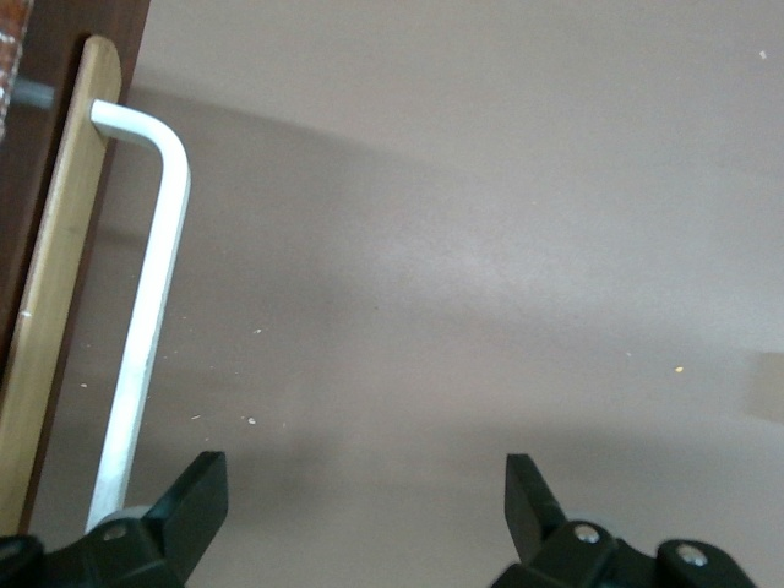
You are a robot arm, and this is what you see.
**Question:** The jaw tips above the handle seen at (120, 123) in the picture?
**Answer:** No

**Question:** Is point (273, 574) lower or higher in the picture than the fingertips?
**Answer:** Lower

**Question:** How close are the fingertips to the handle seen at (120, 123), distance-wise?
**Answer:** Approximately 5.7 in

